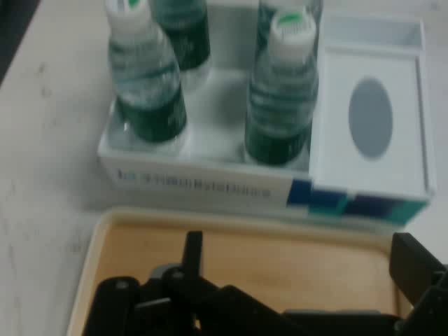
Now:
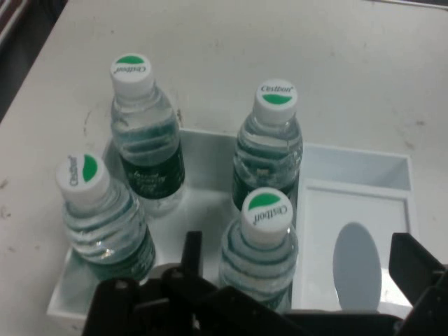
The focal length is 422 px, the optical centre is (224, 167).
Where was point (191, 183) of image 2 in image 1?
[216, 63]
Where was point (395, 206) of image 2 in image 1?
[408, 64]
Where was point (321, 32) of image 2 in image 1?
out of view
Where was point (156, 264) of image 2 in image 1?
[187, 131]
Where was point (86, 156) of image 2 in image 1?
out of view
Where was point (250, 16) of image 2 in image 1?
out of view
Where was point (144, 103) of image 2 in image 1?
out of view
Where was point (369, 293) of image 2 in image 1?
[381, 134]
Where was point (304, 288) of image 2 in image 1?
[323, 131]
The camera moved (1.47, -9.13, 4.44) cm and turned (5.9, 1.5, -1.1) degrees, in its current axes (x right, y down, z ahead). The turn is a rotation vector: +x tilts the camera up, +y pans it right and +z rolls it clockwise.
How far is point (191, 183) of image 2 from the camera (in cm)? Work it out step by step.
In image 1: (216, 63)
Lens distortion: small
With the camera's turn undone = (216, 63) rotated by (-5.9, -1.5, 1.1) degrees = (207, 108)
Parallax in y = 108 − 183 = -75 px
Pixels from centre = 108 − 167 = -59 px
Depth = (focal length × move down − pixels from centre × move ahead) / parallax = (422 × (-9.13) − (-59) × 4.44) / (-75) = (-3852.86 − (-261.96)) / (-75) = -3590.9 / (-75) = 47.9 cm
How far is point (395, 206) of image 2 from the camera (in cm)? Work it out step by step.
In image 1: (408, 64)
Lens distortion: small
With the camera's turn undone = (408, 64) rotated by (-5.9, -1.5, 1.1) degrees = (393, 113)
Parallax in y = 113 − 206 = -93 px
Pixels from centre = 113 − 167 = -54 px
Depth = (focal length × move down − pixels from centre × move ahead) / parallax = (422 × (-9.13) − (-54) × 4.44) / (-93) = (-3852.86 − (-239.76)) / (-93) = -3613.1 / (-93) = 38.9 cm
